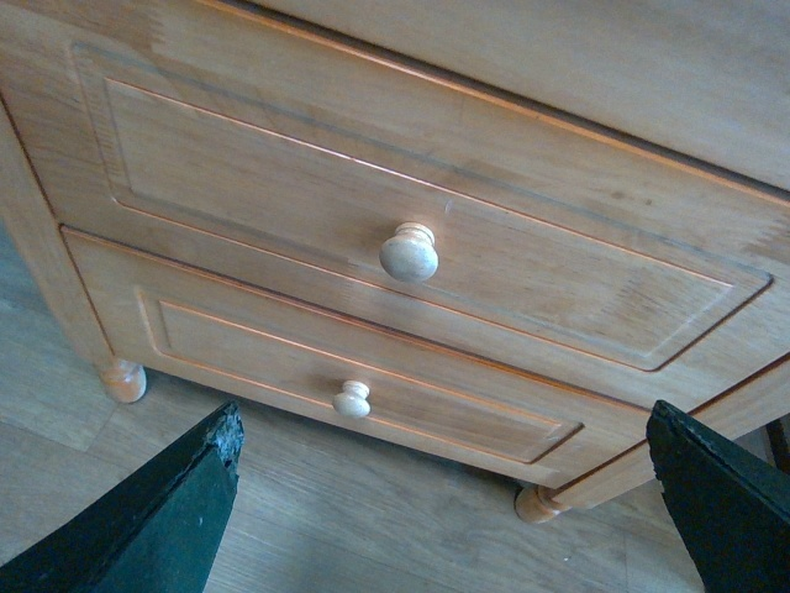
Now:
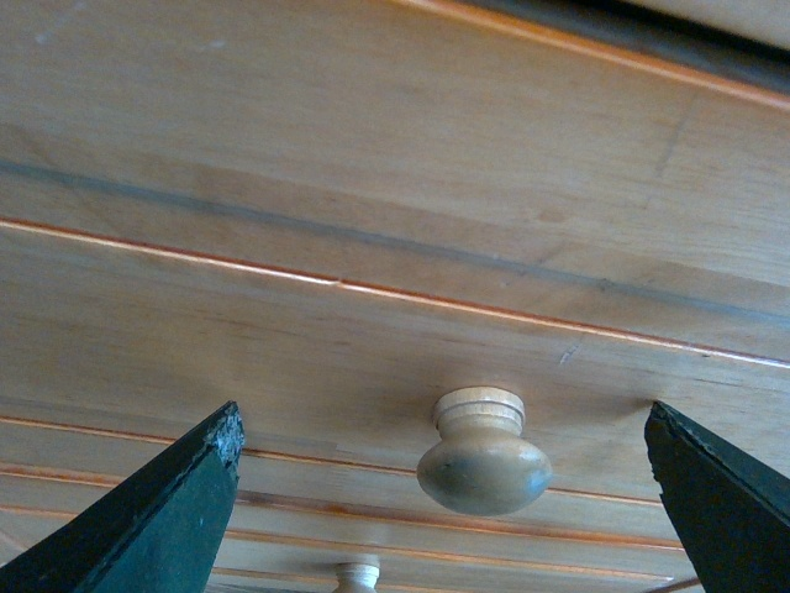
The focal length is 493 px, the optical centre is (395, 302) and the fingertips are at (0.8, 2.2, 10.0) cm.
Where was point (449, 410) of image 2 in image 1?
[398, 231]
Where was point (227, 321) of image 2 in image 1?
[309, 174]
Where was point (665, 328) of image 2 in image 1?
[487, 195]
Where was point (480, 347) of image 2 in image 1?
[411, 198]
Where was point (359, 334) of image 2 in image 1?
[360, 185]
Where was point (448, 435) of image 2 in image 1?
[394, 237]
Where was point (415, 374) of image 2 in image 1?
[384, 212]
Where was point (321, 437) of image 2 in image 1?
[341, 252]
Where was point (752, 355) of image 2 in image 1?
[528, 215]
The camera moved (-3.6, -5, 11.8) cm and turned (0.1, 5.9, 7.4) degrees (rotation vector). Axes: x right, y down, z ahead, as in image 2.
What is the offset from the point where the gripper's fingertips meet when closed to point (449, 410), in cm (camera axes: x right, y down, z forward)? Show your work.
Match in image 1: (398, 231)
Lens distortion: small
Corrected for the turn = (398, 231) rotated by (-0.1, -5.9, -7.4) degrees = (338, 235)
Disparity in y = 235 - 410 = -175 px
Pixels from centre = 235 - 302 = -67 px
Depth = (focal length * move down - pixels from centre * move ahead) / disparity = (493 * (-5) - (-67) * 11.8) / (-175) = (-2465 - (-790.6)) / (-175) = -1674.4 / (-175) = 9.6 cm
Right of the camera = (x - centre x) * depth / focal length = (449 - 395) * 9.6 / 493 = 1.1 cm
Down from the camera = (y - centre y) * depth / focal length = (410 - 302) * 9.6 / 493 = 2.1 cm
Offset = (right, down, depth) - fingertips = (1.1, 2.1, 9.6) - (0.8, 2.2, 10.0) = (0.3, -0.1, -0.4) cm
Would the fingertips close on that exact spot? yes
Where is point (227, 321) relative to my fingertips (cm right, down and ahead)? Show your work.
Match in image 1: (309, 174)
Lens distortion: small
Corrected for the turn = (309, 174) rotated by (-0.1, -5.9, -7.4) degrees = (239, 187)
Disparity in y = 187 - 321 = -134 px
Pixels from centre = 187 - 302 = -115 px
Depth = (focal length * move down - pixels from centre * move ahead) / disparity = (493 * (-5) - (-115) * 11.8) / (-134) = (-2465 - (-1357)) / (-134) = -1108 / (-134) = 8.3 cm
Right of the camera = (x - centre x) * depth / focal length = (227 - 395) * 8.3 / 493 = -2.8 cm
Down from the camera = (y - centre y) * depth / focal length = (321 - 302) * 8.3 / 493 = 0.3 cm
Offset = (right, down, depth) - fingertips = (-2.8, 0.3, 8.3) - (0.8, 2.2, 10.0) = (-3.6, -1.9, -1.7) cm
Would the fingertips close on that exact spot? no
